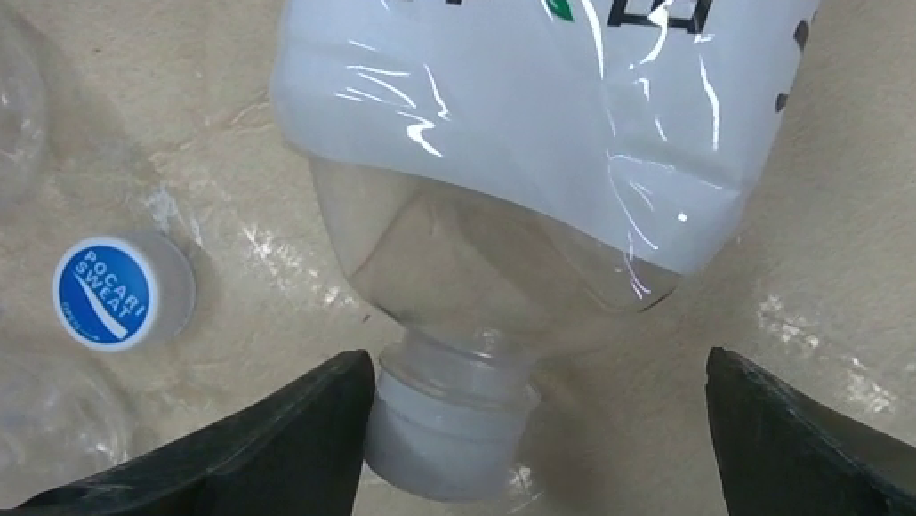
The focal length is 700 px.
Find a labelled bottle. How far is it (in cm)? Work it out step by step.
Position in the image: (543, 45)
Endpoints: (274, 75), (746, 196)
Apparent size = √((746 - 274)² + (196 - 75)²) = 487 px
Actual size ≈ 7.4 cm
Depth = focal length · actual size / apparent size = 700 · 7.4 / 487 = 10.6 cm
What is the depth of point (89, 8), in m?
0.178
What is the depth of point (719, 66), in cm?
9.8
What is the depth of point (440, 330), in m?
0.124
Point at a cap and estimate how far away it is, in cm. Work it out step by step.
Position in the image: (121, 289)
Endpoints: (118, 235), (130, 347)
Apparent size = √((130 - 118)² + (347 - 235)²) = 113 px
Actual size ≈ 2.7 cm
Depth = focal length · actual size / apparent size = 700 · 2.7 / 113 = 16.7 cm
